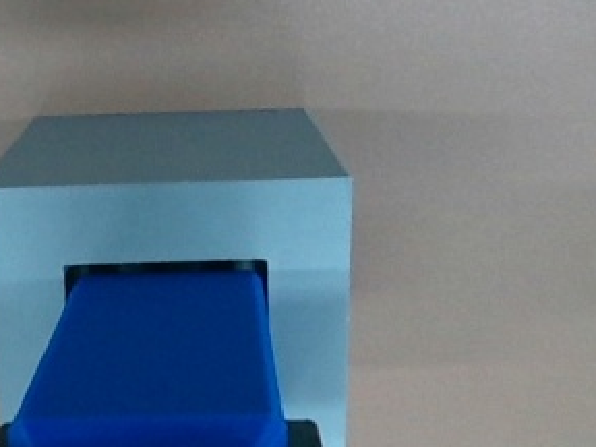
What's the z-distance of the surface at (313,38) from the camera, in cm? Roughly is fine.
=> Approximately 26 centimetres.
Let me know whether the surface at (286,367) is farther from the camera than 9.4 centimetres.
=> yes
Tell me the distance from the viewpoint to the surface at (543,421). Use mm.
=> Somewhere near 319 millimetres.
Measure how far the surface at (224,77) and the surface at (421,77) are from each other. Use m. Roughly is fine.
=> ~0.07 metres
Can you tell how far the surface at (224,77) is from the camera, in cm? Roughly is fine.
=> That's 26 centimetres.
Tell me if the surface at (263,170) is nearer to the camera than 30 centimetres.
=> yes
